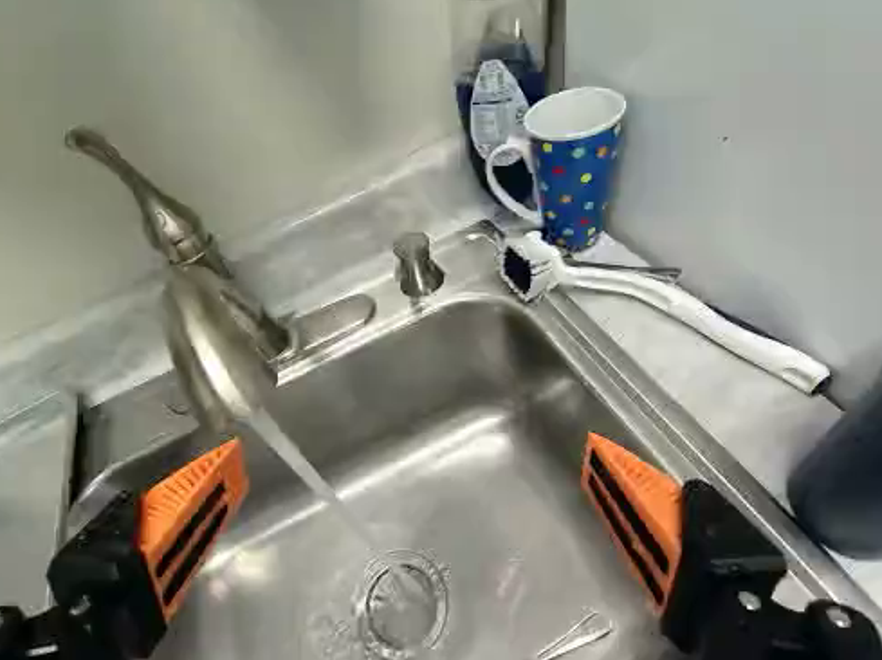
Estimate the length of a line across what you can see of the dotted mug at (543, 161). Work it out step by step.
Real size ≈ 11.6 cm
Edges: (490, 151), (611, 174)
Size in the image = √((611 - 490)² + (174 - 151)²) = 123 px
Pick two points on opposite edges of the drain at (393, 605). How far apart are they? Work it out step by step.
Real size ≈ 11.0 cm
Edges: (358, 605), (448, 605)
Size in the image = 448 - 358 = 90 px
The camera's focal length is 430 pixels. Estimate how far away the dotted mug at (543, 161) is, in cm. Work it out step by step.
Depth = focal length · real size / size in the image = 430 · 11.6 / 123 = 40.6 cm
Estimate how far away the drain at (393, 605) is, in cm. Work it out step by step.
Depth = focal length · real size / size in the image = 430 · 11.0 / 90 = 52.6 cm
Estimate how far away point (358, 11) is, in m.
0.41
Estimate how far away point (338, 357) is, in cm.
48.4
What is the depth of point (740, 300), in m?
0.37
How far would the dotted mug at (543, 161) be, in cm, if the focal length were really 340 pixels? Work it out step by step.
Depth = focal length · real size / size in the image = 340 · 11.6 / 123 = 32.1 cm
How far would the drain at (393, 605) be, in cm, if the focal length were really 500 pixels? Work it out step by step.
Depth = focal length · real size / size in the image = 500 · 11.0 / 90 = 61.1 cm
